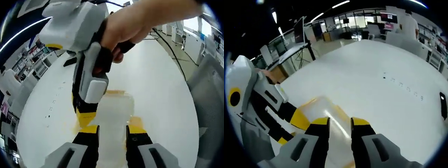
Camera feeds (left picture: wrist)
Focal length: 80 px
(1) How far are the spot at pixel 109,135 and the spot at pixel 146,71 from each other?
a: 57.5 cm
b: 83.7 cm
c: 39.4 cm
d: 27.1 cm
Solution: d: 27.1 cm
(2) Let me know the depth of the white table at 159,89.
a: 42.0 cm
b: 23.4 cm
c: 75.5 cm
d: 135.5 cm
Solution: b: 23.4 cm
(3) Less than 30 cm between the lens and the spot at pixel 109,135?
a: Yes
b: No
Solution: a: Yes
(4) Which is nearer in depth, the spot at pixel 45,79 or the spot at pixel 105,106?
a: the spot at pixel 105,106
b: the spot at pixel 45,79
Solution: a: the spot at pixel 105,106
